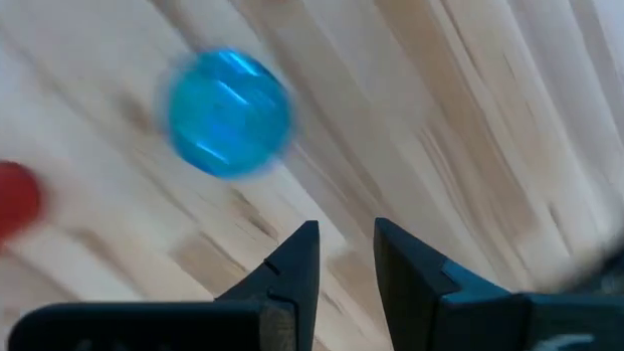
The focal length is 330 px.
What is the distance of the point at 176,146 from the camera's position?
18.2cm

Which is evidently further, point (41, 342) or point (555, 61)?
point (555, 61)

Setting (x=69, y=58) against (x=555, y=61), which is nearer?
(x=69, y=58)

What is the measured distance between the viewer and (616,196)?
32.6 cm

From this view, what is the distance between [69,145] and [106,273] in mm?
116

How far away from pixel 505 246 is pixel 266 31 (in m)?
0.307

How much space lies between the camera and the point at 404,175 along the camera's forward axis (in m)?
0.293

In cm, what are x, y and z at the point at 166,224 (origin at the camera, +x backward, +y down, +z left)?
(-28.2, 4.3, 12.6)

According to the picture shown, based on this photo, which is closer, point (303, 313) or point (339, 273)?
point (303, 313)

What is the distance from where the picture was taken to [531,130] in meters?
0.293

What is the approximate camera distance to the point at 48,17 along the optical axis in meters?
0.227

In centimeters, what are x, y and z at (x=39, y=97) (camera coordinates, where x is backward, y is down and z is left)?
(-24.1, -5.8, 20.2)

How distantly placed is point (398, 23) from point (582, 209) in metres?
0.269

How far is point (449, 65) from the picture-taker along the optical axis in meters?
0.267

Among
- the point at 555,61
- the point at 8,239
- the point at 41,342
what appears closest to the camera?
the point at 41,342

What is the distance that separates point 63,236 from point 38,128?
9.2 cm

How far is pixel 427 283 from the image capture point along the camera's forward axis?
6.5 centimetres

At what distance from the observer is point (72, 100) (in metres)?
0.244

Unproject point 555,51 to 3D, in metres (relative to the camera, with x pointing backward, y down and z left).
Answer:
(-0.273, -0.106, -0.208)

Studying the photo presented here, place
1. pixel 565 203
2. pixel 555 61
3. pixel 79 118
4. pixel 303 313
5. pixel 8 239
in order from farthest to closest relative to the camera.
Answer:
pixel 565 203
pixel 555 61
pixel 79 118
pixel 8 239
pixel 303 313

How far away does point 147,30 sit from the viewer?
0.236 meters

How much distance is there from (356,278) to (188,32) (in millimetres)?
259

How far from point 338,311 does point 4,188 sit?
0.292m
